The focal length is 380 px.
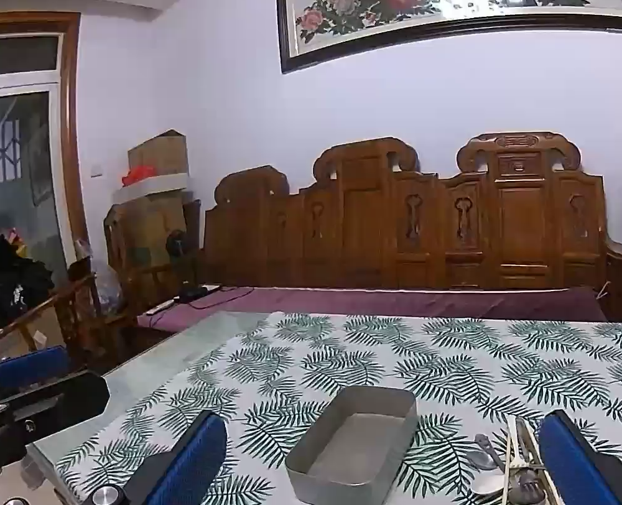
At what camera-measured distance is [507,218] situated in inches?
55.27

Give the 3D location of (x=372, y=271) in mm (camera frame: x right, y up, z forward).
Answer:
(278, -85, 1710)

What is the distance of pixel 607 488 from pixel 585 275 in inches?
59.60

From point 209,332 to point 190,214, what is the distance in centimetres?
147.4

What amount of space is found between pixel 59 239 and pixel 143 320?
981 millimetres

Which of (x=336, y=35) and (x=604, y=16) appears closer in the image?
(x=604, y=16)

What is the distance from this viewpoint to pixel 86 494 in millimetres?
443

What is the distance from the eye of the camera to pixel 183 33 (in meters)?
2.292

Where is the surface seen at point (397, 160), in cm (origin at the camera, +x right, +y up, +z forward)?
(37.8, 42.5, 167.7)

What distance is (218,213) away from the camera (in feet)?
7.458

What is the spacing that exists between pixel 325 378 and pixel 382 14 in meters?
1.685

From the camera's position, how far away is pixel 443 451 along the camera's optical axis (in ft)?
1.459

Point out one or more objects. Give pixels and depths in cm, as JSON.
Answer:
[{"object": "empty grey metal tray", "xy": [352, 457], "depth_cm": 47.3}]

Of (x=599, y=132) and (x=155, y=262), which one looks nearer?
(x=599, y=132)

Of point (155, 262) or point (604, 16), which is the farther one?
point (155, 262)

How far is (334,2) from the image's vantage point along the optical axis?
1.701m

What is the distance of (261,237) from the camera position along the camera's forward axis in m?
2.082

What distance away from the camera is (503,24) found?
4.319 ft
